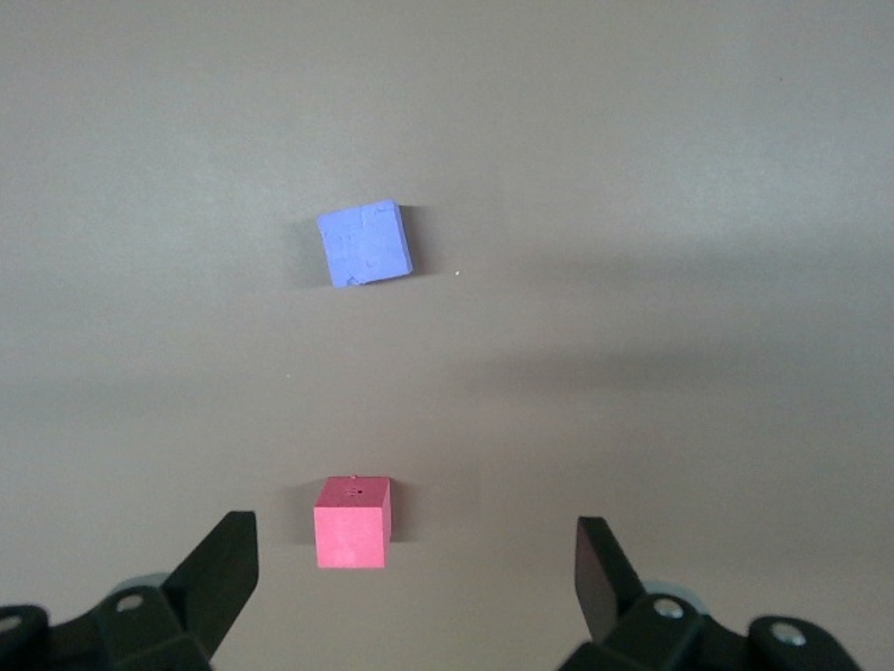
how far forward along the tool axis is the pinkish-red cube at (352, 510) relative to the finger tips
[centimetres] approximately 29.6 cm
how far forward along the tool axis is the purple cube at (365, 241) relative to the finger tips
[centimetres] approximately 27.4 cm
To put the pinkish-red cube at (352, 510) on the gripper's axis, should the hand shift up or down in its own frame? down
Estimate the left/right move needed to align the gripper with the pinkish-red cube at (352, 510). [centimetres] left 7.6 cm
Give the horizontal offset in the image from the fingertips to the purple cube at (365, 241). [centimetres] left 5.8 cm
